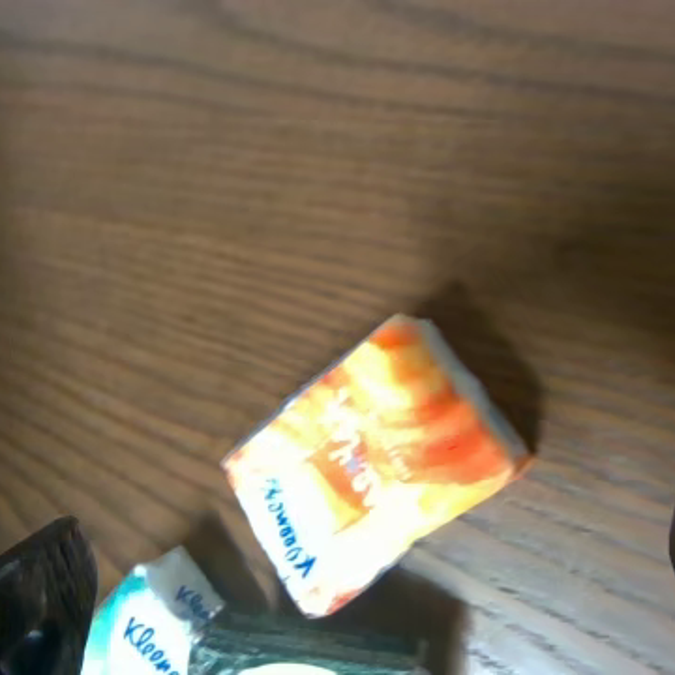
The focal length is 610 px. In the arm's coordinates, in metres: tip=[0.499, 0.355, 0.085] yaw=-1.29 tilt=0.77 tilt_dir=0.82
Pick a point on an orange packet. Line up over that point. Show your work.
Orange packet: pixel (389, 449)
Spot straight below the gripper: (503, 516)
Offset right in the picture ≈ -0.020 m
Offset up in the picture ≈ 0.017 m
Picture right, in the arm's axes = (cos(yaw), sin(yaw)) = (cos(-1.29), sin(-1.29)) = (0.277, -0.961)
Picture up, in the arm's axes = (-sin(yaw), cos(yaw)) = (0.961, 0.277)
Move = offset right × picture right + offset up × picture up = -0.020 × (0.277, -0.961) + 0.017 × (0.961, 0.277) = (0.011, 0.024) m
Goal = tip + move = (0.499, 0.355) + (0.011, 0.024) = (0.510, 0.379) m
Length of the move = √(0.011² + 0.024²) = 0.026 m
Lined up to begin with (within 0.02 m)? 0.026 ≥ 0.02, so no
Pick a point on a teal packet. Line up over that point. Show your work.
Teal packet: pixel (164, 602)
Spot straight below the gripper: (503, 516)
Offset right in the picture ≈ -0.099 m
Offset up in the picture ≈ -0.029 m
Picture right, in the arm's axes = (cos(yaw), sin(yaw)) = (cos(-1.29), sin(-1.29)) = (0.277, -0.961)
Picture up, in the arm's axes = (-sin(yaw), cos(yaw)) = (0.961, 0.277)
Move = offset right × picture right + offset up × picture up = -0.099 × (0.277, -0.961) + (-0.029) × (0.961, 0.277) = (-0.055, 0.087) m
Goal = tip + move = (0.499, 0.355) + (-0.055, 0.087) = (0.444, 0.442) m
Length of the move = √((-0.055)² + 0.087²) = 0.103 m
Lined up to begin with (within 0.02 m)? 0.103 ≥ 0.02, so no
